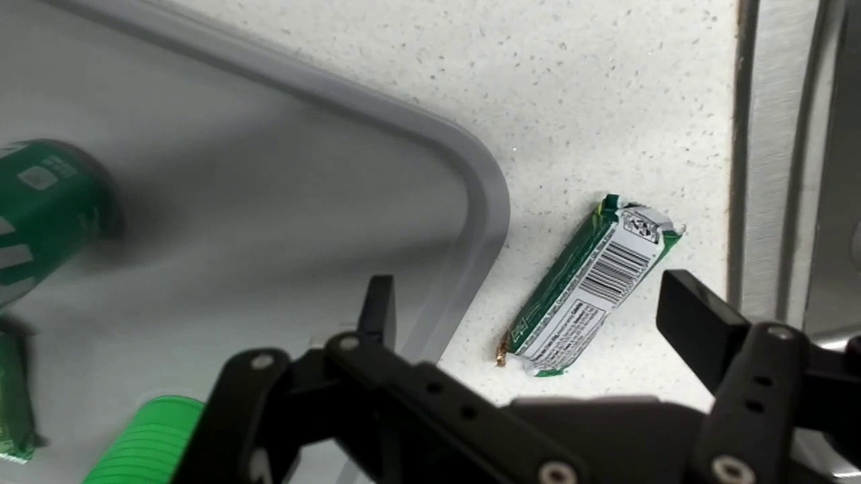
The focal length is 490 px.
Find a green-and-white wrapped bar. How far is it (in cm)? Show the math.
Location: (585, 290)
Edge pixels: (521, 359), (650, 208)
Span in pixels = √((650 − 521)² + (359 − 208)²) = 199 px
Actual span ≈ 11.3 cm
Depth = focal length × actual span / span in pixels = 490 × 11.3 / 199 = 27.8 cm
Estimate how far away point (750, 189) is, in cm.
26.1
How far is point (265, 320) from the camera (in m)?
0.30
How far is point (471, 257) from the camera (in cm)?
26.2
